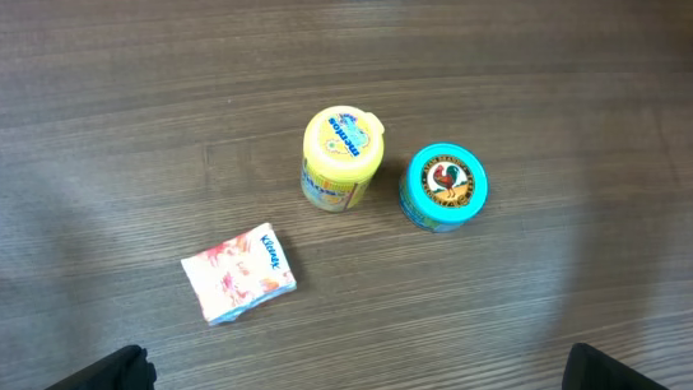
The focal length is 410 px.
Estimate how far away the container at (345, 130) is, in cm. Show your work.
True size ≈ 5.3 cm
Edge pixels: (304, 156), (380, 161)
Size in pixels = √((380 − 304)² + (161 − 156)²) = 76 px
Distance = focal length × true size / size in pixels = 410 × 5.3 / 76 = 28.6 cm
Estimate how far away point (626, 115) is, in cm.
45.2
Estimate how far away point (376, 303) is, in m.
0.349
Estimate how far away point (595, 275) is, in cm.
39.0
